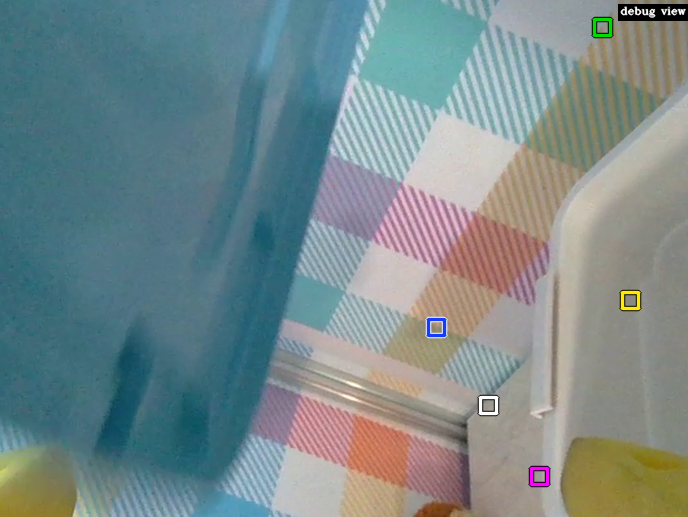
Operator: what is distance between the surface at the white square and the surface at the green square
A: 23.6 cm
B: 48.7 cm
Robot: B
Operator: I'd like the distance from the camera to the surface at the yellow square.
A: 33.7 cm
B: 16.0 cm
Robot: A
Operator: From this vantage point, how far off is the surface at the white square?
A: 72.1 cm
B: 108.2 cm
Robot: A
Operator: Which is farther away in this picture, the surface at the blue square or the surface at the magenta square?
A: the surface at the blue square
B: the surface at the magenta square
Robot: A
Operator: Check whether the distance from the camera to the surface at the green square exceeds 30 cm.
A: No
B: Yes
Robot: B
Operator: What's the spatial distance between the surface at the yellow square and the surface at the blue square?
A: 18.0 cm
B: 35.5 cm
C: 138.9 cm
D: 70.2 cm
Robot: B
